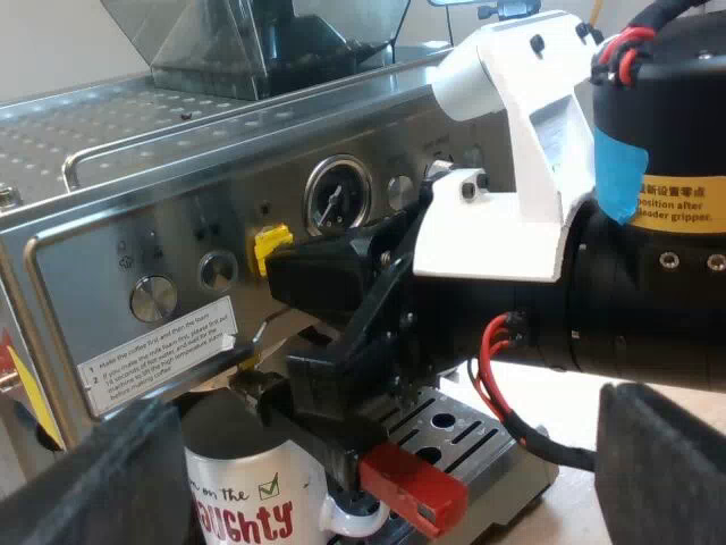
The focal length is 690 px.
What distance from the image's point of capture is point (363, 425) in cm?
31.2

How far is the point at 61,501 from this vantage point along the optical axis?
0.08 meters

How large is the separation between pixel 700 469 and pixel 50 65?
3.371 feet

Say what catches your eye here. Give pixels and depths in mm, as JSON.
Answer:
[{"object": "drip tray", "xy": [454, 429], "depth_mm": 528}, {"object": "bean hopper", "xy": [261, 40], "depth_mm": 366}, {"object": "white mug", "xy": [244, 500], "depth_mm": 391}]

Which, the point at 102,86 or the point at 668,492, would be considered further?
the point at 102,86

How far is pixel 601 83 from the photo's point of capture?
0.18 m

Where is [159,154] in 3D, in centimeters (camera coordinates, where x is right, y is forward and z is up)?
(-8.6, 28.0, 5.5)

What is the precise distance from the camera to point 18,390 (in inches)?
12.41

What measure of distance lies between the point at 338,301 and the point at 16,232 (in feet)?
0.39

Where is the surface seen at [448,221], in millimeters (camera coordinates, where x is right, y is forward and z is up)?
(27, 241, 24)

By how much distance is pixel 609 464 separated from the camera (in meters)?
0.11

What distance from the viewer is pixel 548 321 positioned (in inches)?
8.88

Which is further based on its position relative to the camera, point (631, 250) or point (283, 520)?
point (283, 520)

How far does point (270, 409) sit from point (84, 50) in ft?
2.65

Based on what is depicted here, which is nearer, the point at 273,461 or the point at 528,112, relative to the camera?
the point at 528,112

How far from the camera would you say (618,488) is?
11.1 centimetres

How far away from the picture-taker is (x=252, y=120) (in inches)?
12.57

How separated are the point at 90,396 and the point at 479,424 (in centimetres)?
32.5
